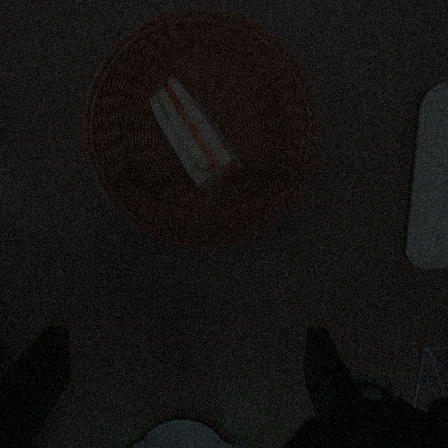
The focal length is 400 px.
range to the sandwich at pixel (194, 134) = 454 mm
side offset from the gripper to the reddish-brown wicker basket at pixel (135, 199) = 101 mm left
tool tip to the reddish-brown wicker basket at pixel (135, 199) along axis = 386 mm
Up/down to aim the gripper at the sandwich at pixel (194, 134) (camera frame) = up
